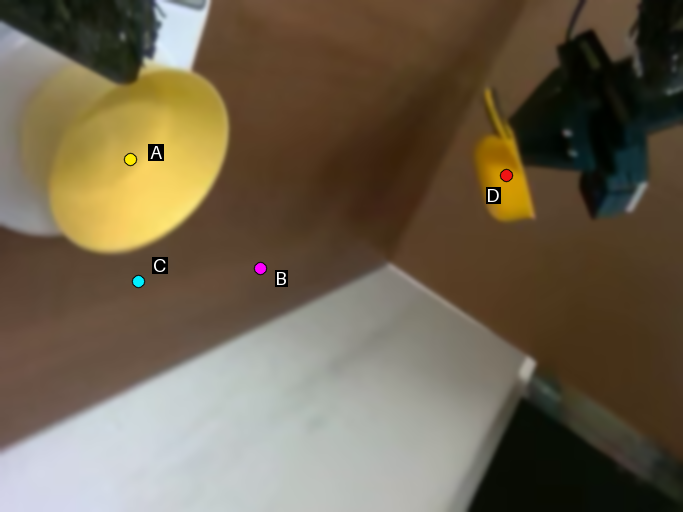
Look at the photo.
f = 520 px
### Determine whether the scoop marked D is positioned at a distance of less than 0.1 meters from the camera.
No.

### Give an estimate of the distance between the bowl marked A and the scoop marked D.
0.251 meters.

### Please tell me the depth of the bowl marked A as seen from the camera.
0.356 meters.

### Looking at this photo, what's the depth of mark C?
0.508 meters.

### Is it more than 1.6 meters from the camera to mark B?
No.

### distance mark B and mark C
0.197 meters.

